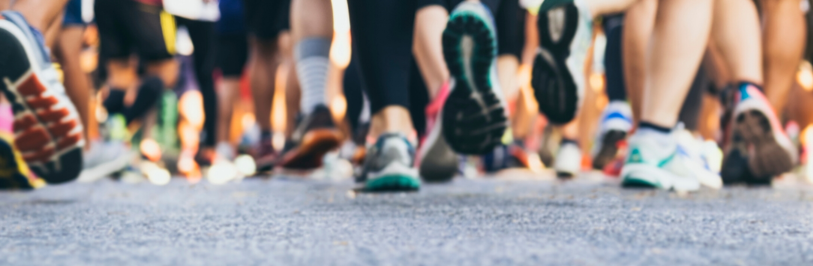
Euclidean the white running shoe at (x=658, y=164)–the athletic sock at (x=312, y=71) - 0.91 m.
the white running shoe at (x=658, y=164) vs the athletic sock at (x=312, y=71) nearer - The white running shoe.
depth reading for the shoe sole at (x=472, y=86) - 1.86 m.
camera-to-spot at (x=0, y=135) distance - 1.79 m.
range to the running shoe at (x=435, y=144) - 2.04 m.
depth of the spot at (x=401, y=147) - 1.87 m.
lens-to-spot at (x=403, y=146) distance - 1.87 m.
estimated depth of the spot at (x=53, y=154) - 1.81 m.
